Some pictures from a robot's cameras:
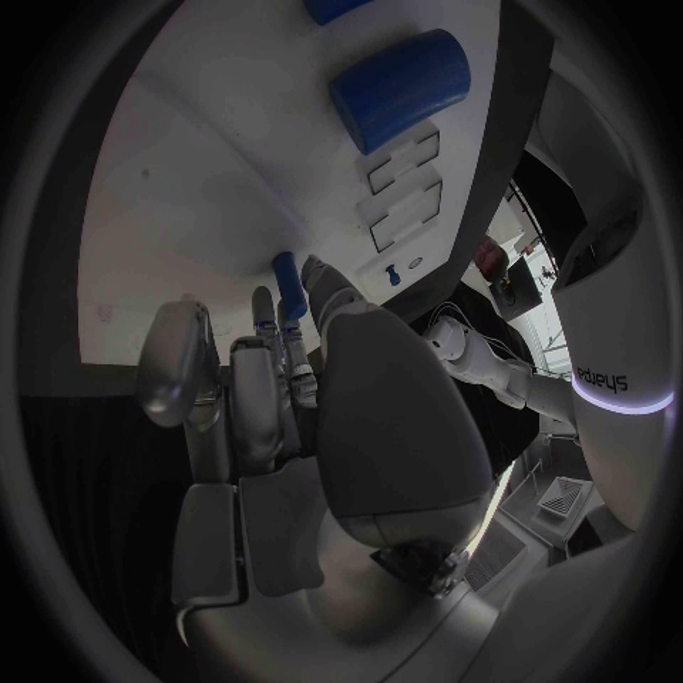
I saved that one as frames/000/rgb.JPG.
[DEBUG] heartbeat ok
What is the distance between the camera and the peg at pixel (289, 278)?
around 125 millimetres
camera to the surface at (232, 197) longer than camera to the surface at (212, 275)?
no
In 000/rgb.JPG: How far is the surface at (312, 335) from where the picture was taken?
around 331 millimetres
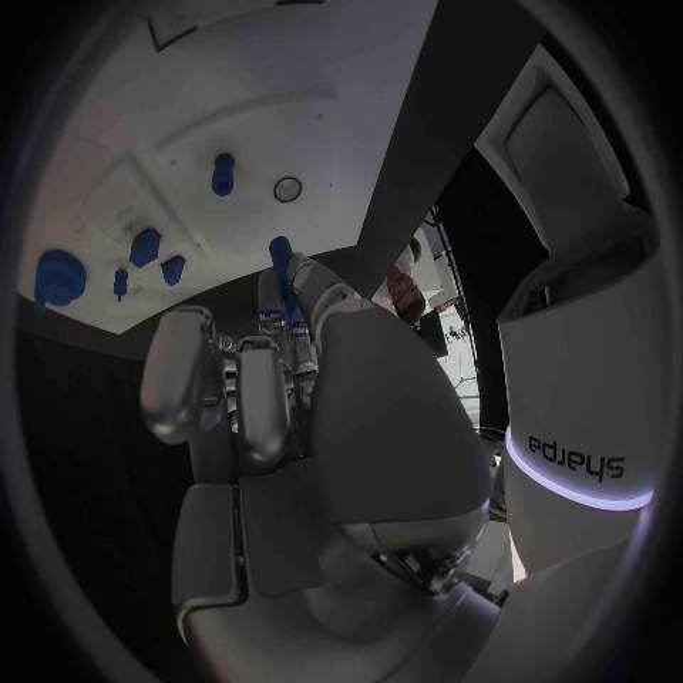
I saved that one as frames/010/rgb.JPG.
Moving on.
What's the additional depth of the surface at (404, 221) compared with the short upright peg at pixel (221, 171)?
around 141 millimetres
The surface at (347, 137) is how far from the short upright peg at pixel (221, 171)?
around 85 millimetres
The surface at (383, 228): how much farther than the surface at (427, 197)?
around 40 millimetres
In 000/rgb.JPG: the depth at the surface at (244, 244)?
around 104 millimetres
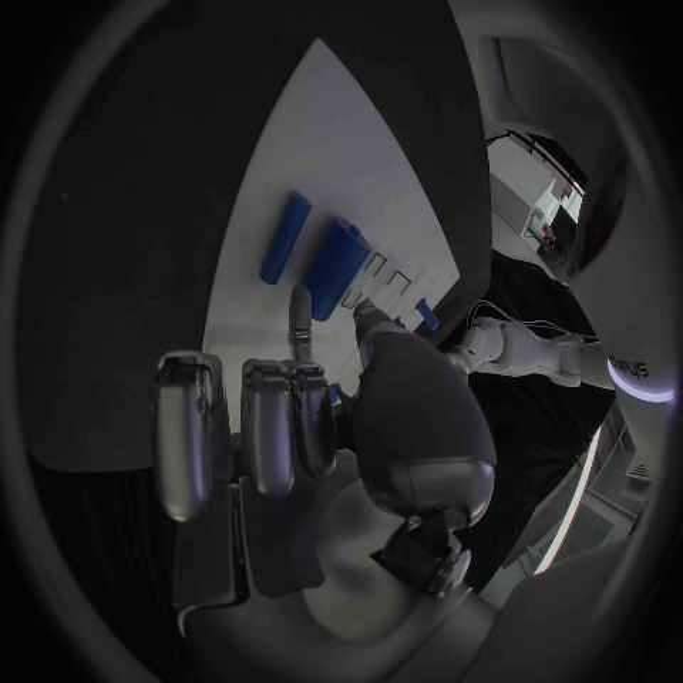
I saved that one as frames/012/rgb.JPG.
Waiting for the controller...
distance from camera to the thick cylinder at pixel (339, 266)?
around 122 millimetres
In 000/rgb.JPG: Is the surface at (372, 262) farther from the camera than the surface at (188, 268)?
yes
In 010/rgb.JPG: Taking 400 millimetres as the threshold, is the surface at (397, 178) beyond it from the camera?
no
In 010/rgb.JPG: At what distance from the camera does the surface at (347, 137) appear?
around 105 millimetres
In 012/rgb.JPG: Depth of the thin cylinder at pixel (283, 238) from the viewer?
around 107 millimetres
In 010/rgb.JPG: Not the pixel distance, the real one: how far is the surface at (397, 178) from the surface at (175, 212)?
around 194 millimetres
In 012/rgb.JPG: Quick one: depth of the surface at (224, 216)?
around 93 millimetres
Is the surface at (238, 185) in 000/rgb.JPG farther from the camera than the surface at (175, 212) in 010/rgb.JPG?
no
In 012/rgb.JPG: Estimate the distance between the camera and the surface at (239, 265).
around 117 millimetres
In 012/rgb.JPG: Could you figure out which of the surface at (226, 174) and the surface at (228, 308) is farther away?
the surface at (228, 308)
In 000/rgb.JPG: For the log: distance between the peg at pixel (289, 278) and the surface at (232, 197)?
around 57 millimetres
